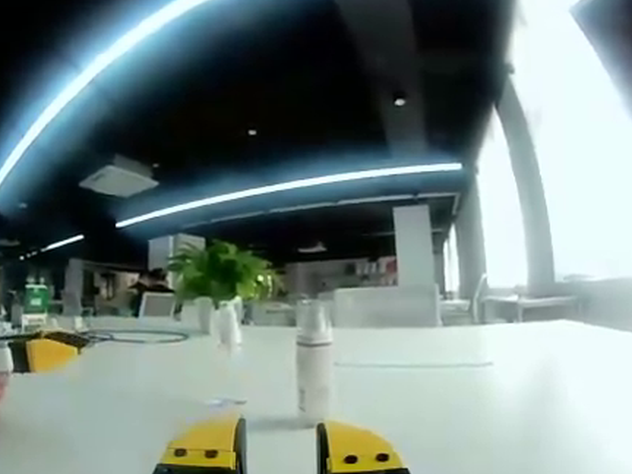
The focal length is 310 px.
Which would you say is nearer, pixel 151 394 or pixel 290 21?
pixel 151 394

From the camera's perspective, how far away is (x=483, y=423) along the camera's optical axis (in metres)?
0.222

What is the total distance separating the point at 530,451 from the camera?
15.0cm

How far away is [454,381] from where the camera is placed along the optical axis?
0.379 metres

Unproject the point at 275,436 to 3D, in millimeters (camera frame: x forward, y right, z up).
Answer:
(230, -33, -174)

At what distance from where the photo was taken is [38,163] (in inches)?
110.08

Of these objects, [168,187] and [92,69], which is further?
[168,187]

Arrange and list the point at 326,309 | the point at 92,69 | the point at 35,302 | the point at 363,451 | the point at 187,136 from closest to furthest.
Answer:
1. the point at 363,451
2. the point at 326,309
3. the point at 35,302
4. the point at 92,69
5. the point at 187,136

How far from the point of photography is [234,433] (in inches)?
3.20

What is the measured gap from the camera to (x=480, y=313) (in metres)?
2.388

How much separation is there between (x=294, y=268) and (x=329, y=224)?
98.5 centimetres

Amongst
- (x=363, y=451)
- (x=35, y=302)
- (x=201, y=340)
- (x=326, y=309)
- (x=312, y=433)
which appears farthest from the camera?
(x=201, y=340)

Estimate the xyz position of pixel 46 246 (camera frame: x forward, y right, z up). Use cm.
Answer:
(446.2, -531.7, 1.5)

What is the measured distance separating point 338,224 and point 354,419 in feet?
17.159

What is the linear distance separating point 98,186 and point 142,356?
416.9cm

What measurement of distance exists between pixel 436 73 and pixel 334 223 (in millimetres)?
3382

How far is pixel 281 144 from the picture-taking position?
352.4 cm

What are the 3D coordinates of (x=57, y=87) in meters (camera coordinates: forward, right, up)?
(1.837, -2.254, 1.478)

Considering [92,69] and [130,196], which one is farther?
[130,196]

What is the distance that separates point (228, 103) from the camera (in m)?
2.755

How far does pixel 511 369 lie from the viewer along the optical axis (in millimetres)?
392

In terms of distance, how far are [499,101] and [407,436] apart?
3.228 metres

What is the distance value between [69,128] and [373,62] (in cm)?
316.3
